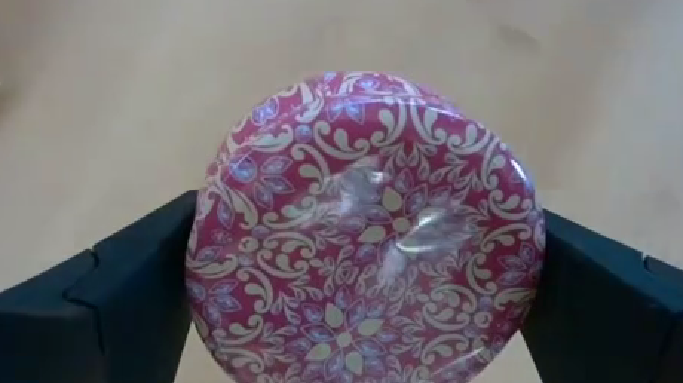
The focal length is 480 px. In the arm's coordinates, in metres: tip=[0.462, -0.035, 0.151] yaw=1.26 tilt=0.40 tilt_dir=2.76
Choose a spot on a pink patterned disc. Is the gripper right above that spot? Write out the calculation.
Pink patterned disc: at (364, 260)
Spot straight below the gripper: (348, 213)
Gap right in the picture: about -0.001 m
Gap up in the picture: about -0.004 m
Picture right, in the arm's axes = (cos(yaw), sin(yaw)) = (cos(1.26), sin(1.26)) = (0.306, 0.952)
Picture up, in the arm's axes = (-sin(yaw), cos(yaw)) = (-0.952, 0.306)
Move = gap right * picture right + gap up * picture up = -0.001 * (0.306, 0.952) + (-0.004) * (-0.952, 0.306) = (0.004, -0.002) m
Target = tip + move = (0.462, -0.035) + (0.004, -0.002) = (0.466, -0.037) m
Length of the move = sqrt(0.004^2 + (-0.002)^2) = 0.004 m
Lined up (within 0.02 m)? 0.004 < 0.02, so yes
